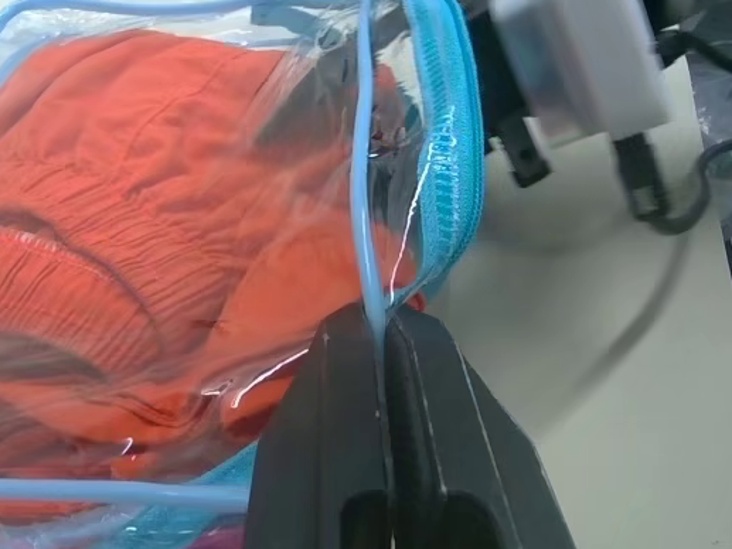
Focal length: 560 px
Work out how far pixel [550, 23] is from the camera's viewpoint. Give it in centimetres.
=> 14.0 centimeters.
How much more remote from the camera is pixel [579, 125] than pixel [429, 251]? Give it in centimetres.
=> 4.8 centimeters.
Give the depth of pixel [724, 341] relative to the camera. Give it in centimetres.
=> 22.3 centimeters.
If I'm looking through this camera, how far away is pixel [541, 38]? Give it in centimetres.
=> 14.4 centimeters.
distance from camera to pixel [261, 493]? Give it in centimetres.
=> 5.9 centimeters.
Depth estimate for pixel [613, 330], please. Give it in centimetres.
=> 22.0 centimeters.
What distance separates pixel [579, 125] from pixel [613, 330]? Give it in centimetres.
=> 9.6 centimeters.
